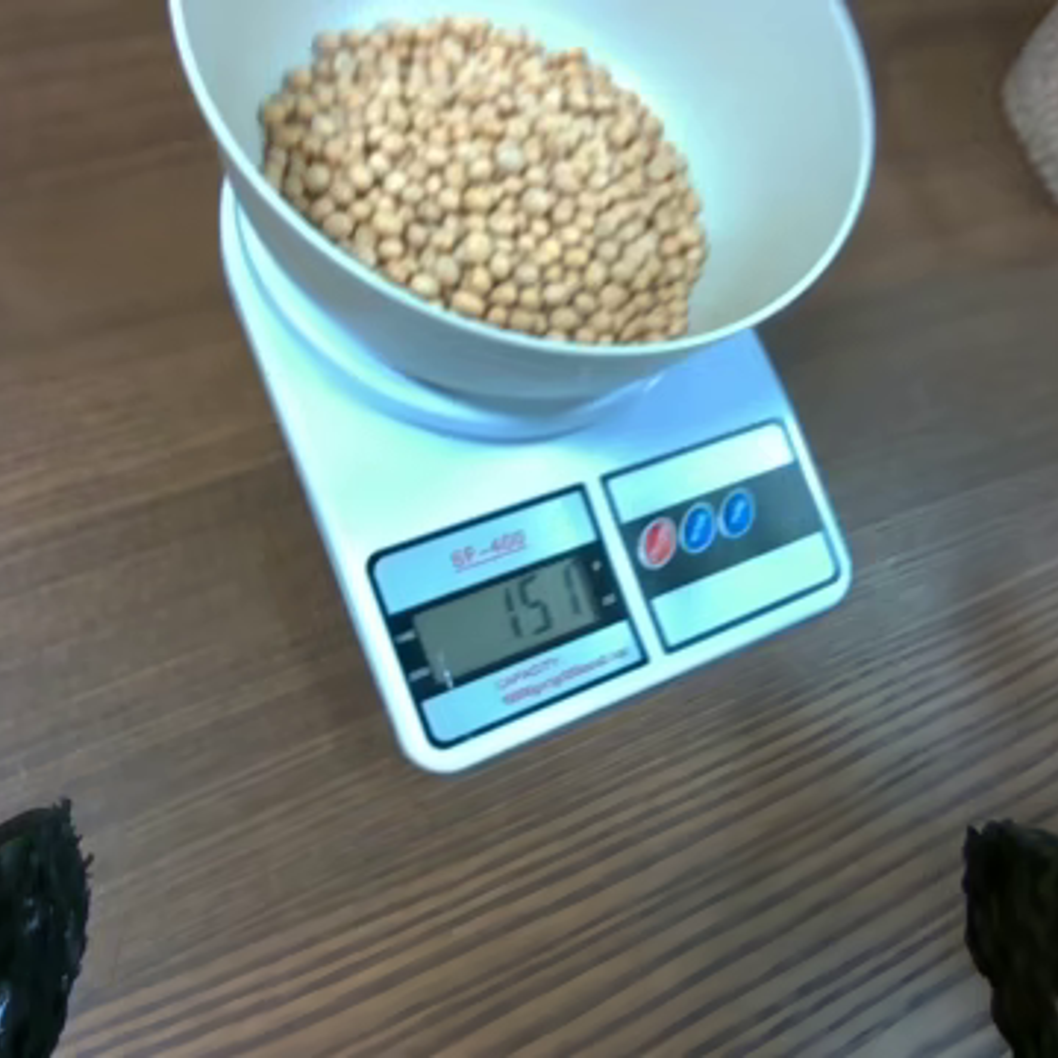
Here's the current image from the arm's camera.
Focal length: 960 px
Which half of the picture would contain the part of the white bowl at pixel x=745, y=72, left or right, after a flip that keeps the left and right edges where they are? Answer in JSON. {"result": "right"}
Swinging the camera to the right, is the white bowl at pixel x=745, y=72 lost from view earlier or later than the middle of the current shot? Answer in JSON. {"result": "later"}
